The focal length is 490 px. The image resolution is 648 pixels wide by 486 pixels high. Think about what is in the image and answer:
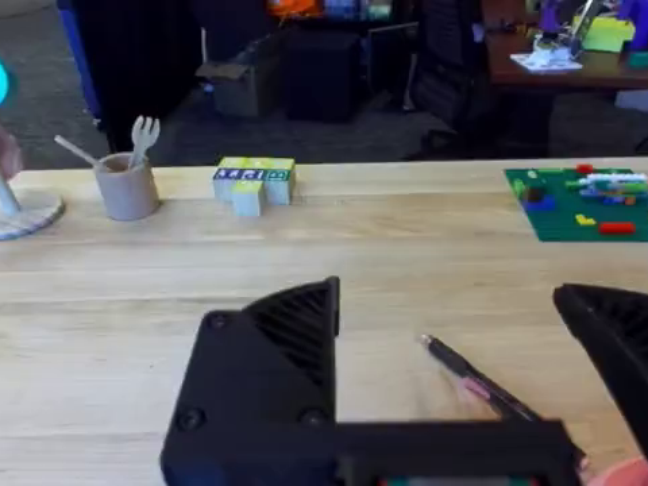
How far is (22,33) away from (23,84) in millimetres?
1510

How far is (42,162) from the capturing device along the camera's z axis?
273.9 centimetres

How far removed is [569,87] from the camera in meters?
1.323

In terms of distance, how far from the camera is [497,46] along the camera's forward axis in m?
1.554

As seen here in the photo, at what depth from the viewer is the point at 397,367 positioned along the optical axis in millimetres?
375

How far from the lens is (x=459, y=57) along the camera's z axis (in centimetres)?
200.0

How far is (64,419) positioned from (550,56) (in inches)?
58.65

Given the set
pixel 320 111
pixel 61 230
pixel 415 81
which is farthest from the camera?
pixel 320 111

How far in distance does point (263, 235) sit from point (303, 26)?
314.3cm

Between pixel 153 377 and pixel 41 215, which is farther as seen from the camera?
pixel 41 215

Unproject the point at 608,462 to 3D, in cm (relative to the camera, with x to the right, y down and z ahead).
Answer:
(18.1, 14.0, 30.6)

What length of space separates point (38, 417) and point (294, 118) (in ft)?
9.799

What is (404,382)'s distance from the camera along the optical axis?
0.363 m

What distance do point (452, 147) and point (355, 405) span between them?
92.28 inches

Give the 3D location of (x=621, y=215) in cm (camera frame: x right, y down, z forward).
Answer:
(32.7, -3.0, 53.1)

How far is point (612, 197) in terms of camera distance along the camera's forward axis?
54.4 centimetres

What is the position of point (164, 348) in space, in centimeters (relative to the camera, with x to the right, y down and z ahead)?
(-12.9, 8.5, 40.0)

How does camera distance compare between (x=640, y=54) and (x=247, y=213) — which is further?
(x=640, y=54)

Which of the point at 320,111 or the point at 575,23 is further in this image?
the point at 320,111

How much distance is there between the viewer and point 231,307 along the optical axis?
43.9cm

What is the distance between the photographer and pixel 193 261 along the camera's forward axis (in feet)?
1.627

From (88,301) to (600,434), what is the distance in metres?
0.425

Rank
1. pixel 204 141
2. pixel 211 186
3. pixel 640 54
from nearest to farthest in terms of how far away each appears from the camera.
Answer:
pixel 211 186, pixel 640 54, pixel 204 141
